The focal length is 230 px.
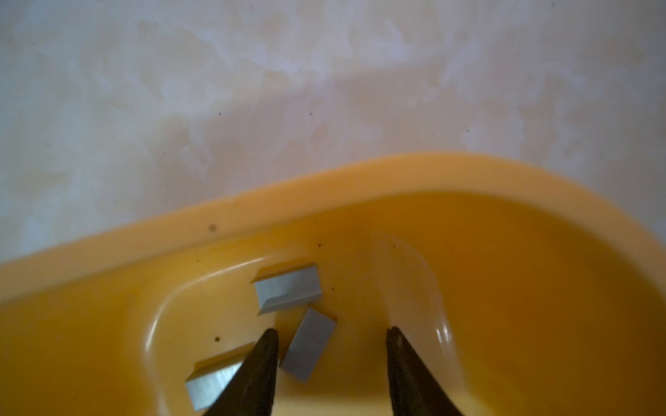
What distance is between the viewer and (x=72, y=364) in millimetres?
74

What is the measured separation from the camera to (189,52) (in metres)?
0.099

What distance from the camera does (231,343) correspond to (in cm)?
10.0

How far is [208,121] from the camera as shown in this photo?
0.328ft

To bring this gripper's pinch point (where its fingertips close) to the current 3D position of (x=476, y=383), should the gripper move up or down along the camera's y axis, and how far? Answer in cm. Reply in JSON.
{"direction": "down", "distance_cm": 1.8}

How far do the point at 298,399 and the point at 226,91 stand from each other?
12.7 centimetres

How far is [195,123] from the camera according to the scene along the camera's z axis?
0.328 feet

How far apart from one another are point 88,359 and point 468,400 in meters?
0.144

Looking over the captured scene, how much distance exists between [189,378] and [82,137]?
0.349 feet

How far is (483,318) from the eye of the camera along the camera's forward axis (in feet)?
0.289

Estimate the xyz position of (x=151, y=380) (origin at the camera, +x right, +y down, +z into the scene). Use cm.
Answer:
(-7.6, 6.8, 9.9)

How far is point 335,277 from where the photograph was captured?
0.321 feet

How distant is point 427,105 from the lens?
0.326ft

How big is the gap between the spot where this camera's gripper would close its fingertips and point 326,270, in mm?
26

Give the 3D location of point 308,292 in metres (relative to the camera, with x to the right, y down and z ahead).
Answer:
(-0.009, 0.033, 0.096)

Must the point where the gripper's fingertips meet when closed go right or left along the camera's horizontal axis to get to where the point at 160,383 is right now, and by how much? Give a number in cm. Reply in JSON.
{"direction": "left", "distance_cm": 7.2}

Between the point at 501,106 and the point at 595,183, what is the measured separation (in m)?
0.051

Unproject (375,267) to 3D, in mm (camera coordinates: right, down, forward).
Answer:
(19, 23, 97)

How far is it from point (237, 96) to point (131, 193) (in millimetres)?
61

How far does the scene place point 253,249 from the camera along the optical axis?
9.6 cm

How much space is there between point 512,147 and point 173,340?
16.5 cm

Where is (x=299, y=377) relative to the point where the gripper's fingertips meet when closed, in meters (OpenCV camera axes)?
(-0.012, 0.015, 0.002)
